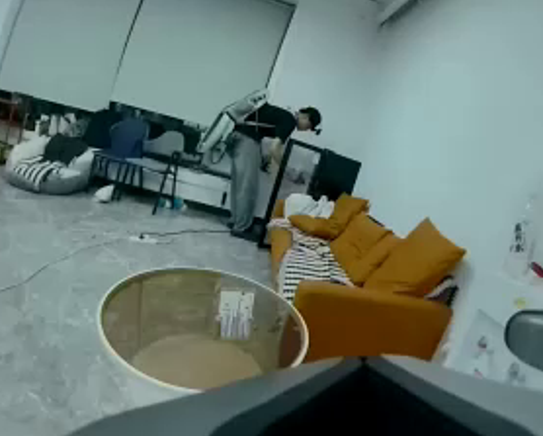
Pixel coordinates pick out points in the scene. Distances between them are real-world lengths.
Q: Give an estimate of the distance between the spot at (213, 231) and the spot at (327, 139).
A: 1.45 metres
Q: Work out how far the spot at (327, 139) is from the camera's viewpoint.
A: 2.94 metres
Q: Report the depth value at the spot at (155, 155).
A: 3.07 metres
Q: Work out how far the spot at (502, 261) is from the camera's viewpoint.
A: 0.82 metres
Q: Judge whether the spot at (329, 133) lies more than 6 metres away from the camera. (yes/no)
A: no
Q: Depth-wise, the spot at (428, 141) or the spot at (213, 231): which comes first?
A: the spot at (428, 141)
